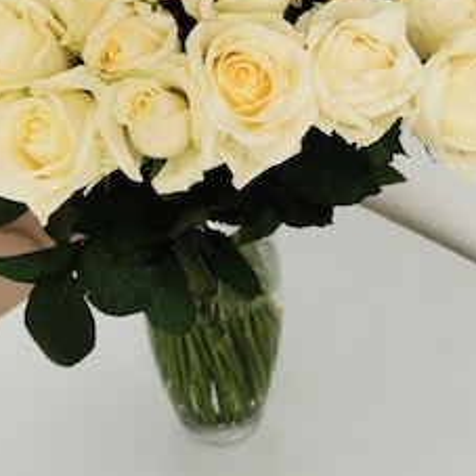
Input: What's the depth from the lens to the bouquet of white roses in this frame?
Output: ~74.5 centimetres
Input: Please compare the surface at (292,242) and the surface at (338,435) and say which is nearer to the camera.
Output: the surface at (338,435)
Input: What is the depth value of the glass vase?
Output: ~99.7 centimetres
